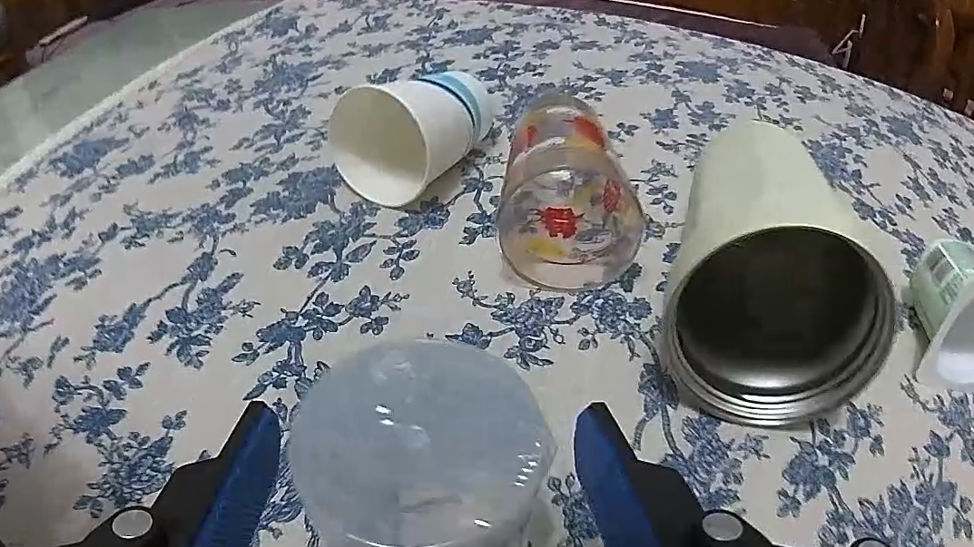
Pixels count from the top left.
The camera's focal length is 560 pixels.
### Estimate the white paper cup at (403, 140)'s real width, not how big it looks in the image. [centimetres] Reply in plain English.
Roughly 6.3 centimeters.

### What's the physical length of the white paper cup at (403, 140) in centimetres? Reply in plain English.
My estimate is 9.7 centimeters.

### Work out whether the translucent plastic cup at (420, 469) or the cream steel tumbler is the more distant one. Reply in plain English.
The cream steel tumbler, by depth.

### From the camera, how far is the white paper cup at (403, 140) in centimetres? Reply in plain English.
It's roughly 29.3 centimeters from the lens.

